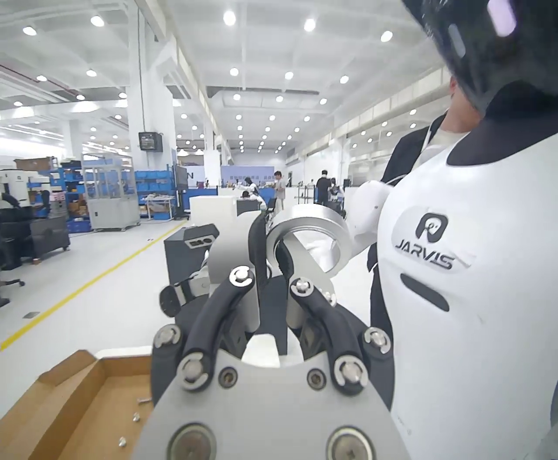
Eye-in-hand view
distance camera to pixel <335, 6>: 389 centimetres
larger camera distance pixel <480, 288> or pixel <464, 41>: pixel <464, 41>
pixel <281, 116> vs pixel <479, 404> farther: pixel <281, 116>
